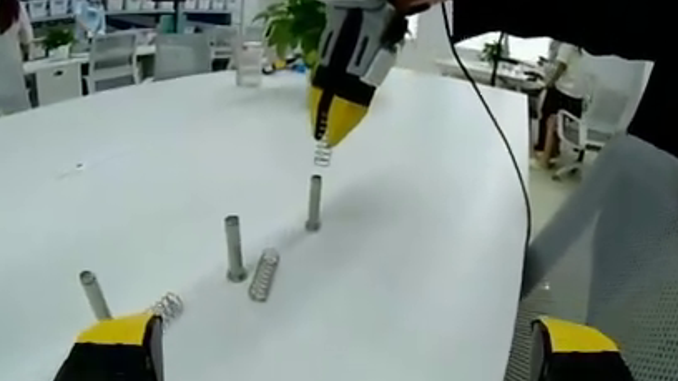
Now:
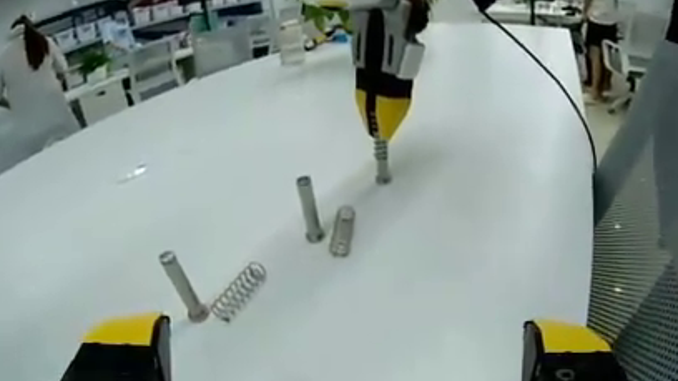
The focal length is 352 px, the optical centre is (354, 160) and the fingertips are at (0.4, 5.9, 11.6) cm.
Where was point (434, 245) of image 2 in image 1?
[353, 302]
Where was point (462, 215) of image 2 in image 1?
[387, 274]
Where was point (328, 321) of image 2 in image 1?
[238, 365]
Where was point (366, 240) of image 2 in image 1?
[287, 287]
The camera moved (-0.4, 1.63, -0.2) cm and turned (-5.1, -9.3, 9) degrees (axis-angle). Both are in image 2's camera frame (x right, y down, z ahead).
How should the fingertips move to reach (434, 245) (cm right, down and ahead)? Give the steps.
Same point in image 1: (353, 302)
Lens distortion: too large to triangulate
Depth by eye ~ 27.0 cm
Right of the camera ~ 6.4 cm
Down from the camera ~ 6.8 cm
Offset = (right, down, depth) - fingertips = (6.4, 6.8, 27.0) - (0.4, 5.9, 11.6) = (6.0, 0.9, 15.4) cm
Would the fingertips close on that exact spot? no
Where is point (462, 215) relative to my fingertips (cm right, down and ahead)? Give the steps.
Same point in image 1: (387, 274)
Lens distortion: too large to triangulate
Depth by eye ~ 30.0 cm
Right of the camera ~ 9.7 cm
Down from the camera ~ 4.9 cm
Offset = (right, down, depth) - fingertips = (9.7, 4.9, 30.0) - (0.4, 5.9, 11.6) = (9.3, -1.0, 18.4) cm
Would the fingertips close on that exact spot? no
